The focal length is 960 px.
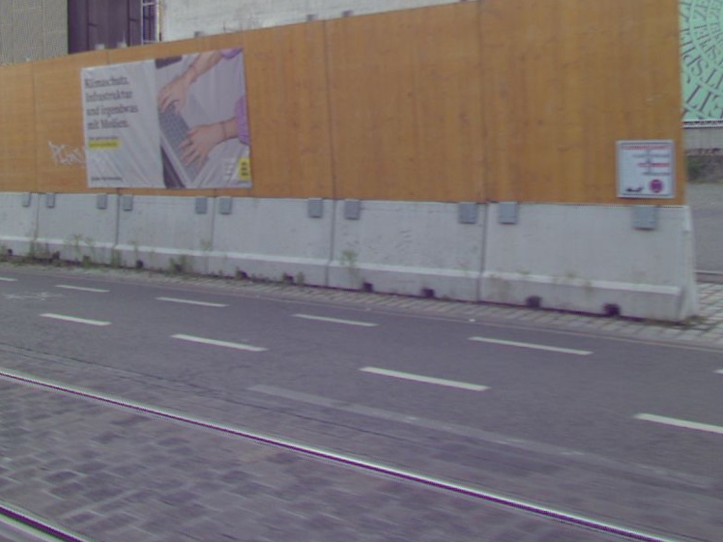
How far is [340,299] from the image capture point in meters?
10.6

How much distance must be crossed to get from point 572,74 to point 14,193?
385 inches

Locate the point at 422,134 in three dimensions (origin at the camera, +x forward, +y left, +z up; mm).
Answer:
(10141, -646, 1400)

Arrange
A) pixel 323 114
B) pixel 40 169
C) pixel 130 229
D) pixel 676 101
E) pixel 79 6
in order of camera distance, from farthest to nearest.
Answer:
pixel 79 6 > pixel 40 169 > pixel 130 229 > pixel 323 114 > pixel 676 101

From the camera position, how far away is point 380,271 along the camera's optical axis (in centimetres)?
1055

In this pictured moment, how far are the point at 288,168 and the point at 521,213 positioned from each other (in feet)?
10.2

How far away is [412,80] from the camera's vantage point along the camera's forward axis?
10.1 m

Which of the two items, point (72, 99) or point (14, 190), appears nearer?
point (72, 99)

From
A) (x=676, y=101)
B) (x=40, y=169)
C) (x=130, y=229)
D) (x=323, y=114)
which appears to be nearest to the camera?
(x=676, y=101)

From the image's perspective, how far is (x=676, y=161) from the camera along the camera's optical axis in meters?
8.55

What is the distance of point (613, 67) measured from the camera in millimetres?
8758

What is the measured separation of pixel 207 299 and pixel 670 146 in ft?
16.5

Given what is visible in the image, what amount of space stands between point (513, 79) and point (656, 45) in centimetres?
143

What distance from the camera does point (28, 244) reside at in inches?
577

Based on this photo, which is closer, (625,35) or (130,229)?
(625,35)

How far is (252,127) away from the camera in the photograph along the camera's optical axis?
1161cm

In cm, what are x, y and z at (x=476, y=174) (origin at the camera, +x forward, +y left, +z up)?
(981, -116, 96)

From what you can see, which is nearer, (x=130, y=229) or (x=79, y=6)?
(x=130, y=229)

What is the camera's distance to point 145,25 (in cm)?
4019

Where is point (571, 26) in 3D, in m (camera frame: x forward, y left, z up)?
(8.94, -1.97, 2.23)

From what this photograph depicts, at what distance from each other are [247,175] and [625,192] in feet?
15.7

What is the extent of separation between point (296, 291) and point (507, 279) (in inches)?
106

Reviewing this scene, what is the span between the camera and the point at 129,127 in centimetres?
1308
